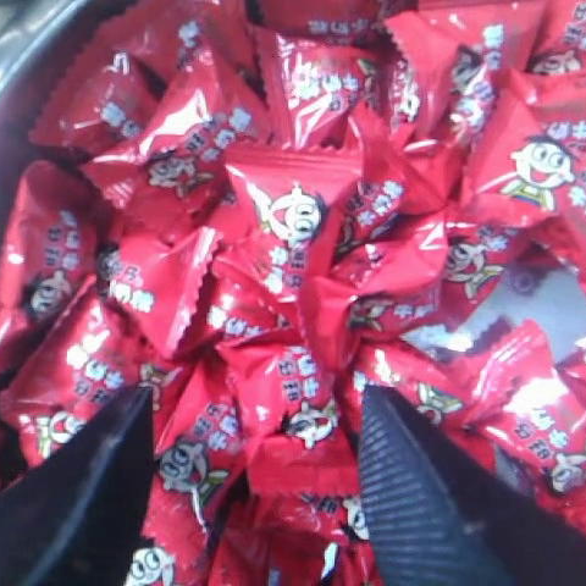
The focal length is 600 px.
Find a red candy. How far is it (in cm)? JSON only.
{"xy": [47, 259], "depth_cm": 13.0}
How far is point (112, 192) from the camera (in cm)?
13.4
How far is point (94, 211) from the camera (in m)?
0.14
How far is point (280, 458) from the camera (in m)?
0.13
